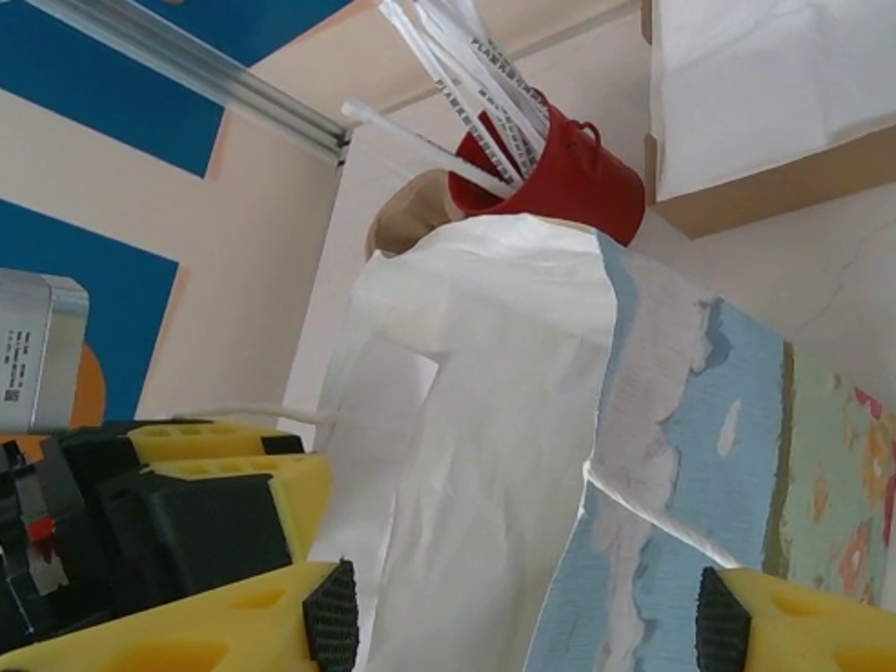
Relative to the gripper, the red bucket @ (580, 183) is on the right.
The Euclidean distance from the gripper fingertips to the white bag paper @ (834, 22) is 44.2cm.
The distance from the camera to the red bucket is 49.4cm.
